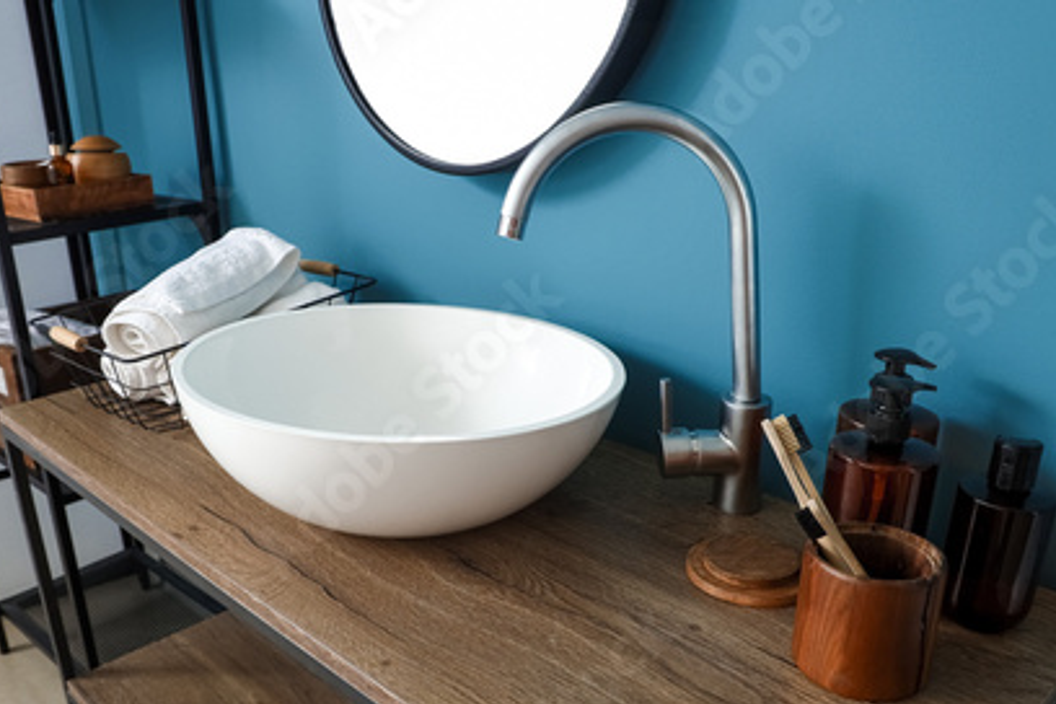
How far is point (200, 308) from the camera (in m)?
1.130
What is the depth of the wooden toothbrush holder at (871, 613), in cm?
58.8
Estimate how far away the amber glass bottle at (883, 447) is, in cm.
68.1
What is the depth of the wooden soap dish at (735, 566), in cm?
72.8
